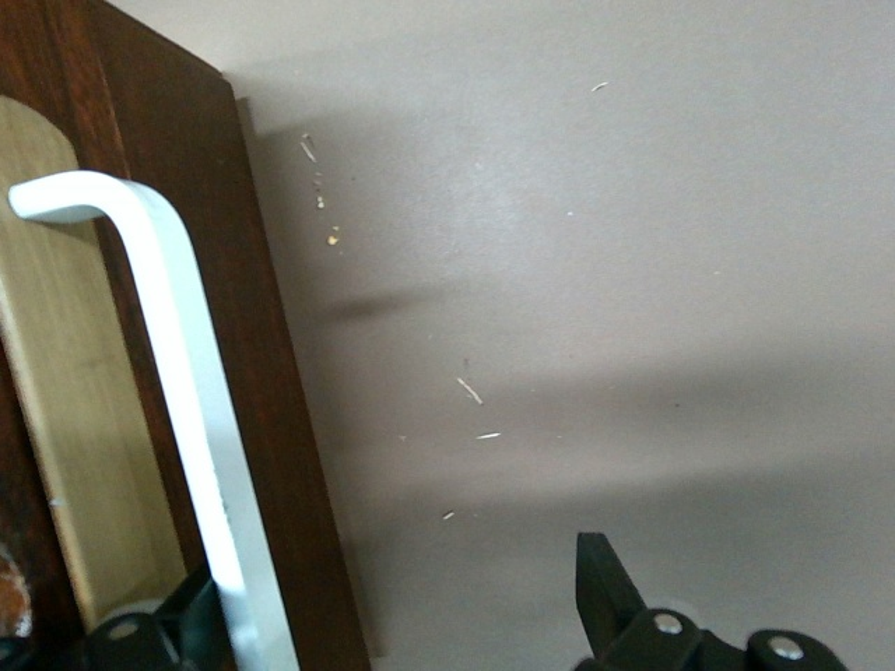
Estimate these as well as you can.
[request] Camera view: the white handle near x=76, y=196 left or right of the gripper? Use a full sentence.
[reply] To bring the tool in line with the white handle near x=76, y=196, nudge it left.
